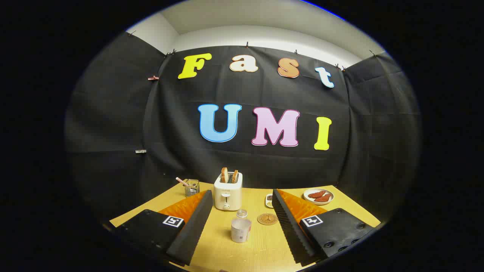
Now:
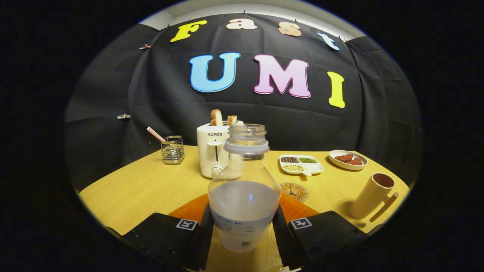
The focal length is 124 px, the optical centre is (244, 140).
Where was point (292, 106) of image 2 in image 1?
[282, 154]
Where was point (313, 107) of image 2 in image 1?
[299, 153]
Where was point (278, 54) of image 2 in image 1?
[274, 105]
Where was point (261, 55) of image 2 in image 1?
[259, 107]
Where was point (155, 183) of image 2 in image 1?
hidden
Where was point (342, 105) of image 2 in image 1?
[326, 148]
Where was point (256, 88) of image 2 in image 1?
[253, 141]
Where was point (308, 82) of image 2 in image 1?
[297, 132]
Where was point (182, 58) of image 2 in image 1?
[191, 102]
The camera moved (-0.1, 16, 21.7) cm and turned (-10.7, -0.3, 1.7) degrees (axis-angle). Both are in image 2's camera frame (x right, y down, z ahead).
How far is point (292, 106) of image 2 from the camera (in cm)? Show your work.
Same point in image 1: (282, 154)
Lens distortion: too large to triangulate
Depth ≈ 62.7 cm
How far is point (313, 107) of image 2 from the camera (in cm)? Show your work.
Same point in image 1: (299, 153)
Lens distortion: too large to triangulate
Depth ≈ 62.8 cm
